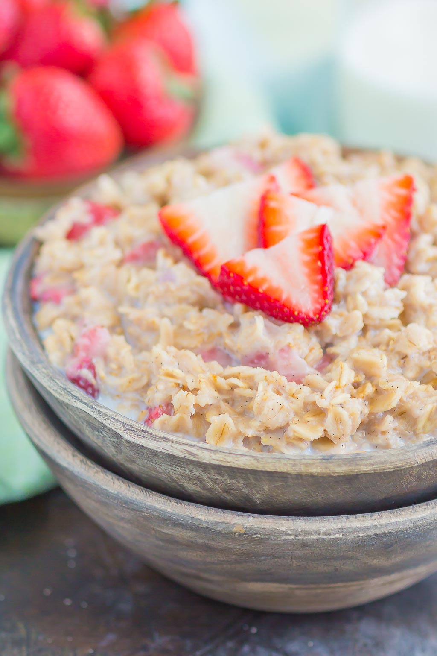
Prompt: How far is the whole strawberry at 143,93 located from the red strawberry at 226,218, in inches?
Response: 5.2 in.

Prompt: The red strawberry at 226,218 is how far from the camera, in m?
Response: 0.245 m.

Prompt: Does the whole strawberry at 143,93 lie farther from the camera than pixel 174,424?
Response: Yep.

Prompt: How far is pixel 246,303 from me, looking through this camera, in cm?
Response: 23.1 cm.

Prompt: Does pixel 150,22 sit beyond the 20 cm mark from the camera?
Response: Yep.

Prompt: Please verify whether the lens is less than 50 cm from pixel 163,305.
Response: Yep.

